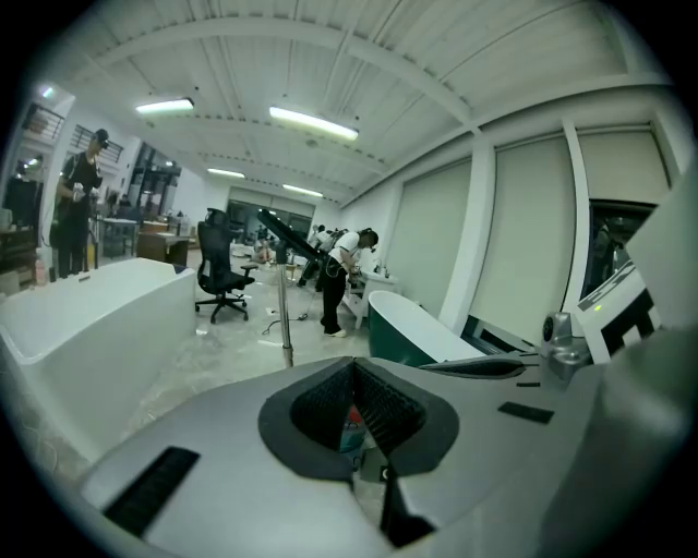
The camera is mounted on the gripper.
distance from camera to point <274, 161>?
Point <274, 161> sits about 11.6ft away.

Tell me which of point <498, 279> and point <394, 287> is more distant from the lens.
That would be point <394, 287>.

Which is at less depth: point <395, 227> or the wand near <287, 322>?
The closer one is the wand near <287, 322>.

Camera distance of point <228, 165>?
The depth is 11.5ft.

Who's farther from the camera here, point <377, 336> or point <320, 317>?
Point <320, 317> is the more distant one.

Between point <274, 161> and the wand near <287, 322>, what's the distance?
Looks like 15.3ft.

